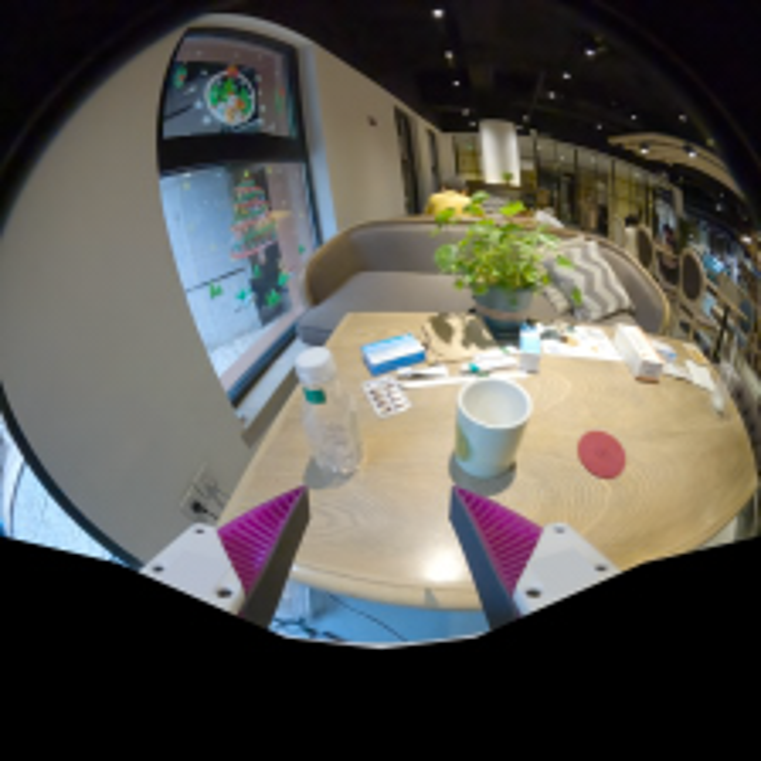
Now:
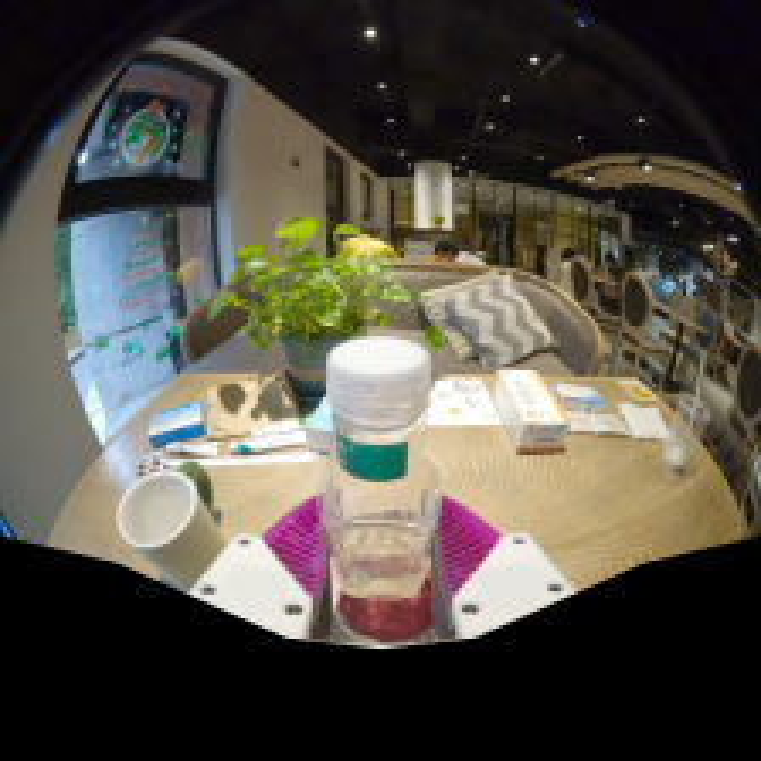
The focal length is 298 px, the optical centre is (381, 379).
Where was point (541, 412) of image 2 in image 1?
[649, 354]
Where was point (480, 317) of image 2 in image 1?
[575, 277]
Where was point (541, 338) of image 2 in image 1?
[622, 300]
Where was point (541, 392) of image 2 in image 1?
[644, 342]
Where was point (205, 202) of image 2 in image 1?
[300, 158]
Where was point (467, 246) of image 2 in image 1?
[534, 202]
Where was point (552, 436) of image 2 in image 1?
[654, 371]
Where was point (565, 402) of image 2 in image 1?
[656, 352]
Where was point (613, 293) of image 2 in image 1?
[671, 264]
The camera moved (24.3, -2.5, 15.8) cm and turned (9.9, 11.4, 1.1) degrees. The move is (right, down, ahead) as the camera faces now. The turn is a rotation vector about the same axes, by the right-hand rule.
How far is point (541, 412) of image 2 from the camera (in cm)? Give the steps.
In image 1: (649, 354)
Lens distortion: too large to triangulate
Depth by eye ≈ 35.8 cm
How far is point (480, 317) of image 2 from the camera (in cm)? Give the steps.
In image 1: (575, 277)
Lens distortion: too large to triangulate
Depth by eye ≈ 115.7 cm
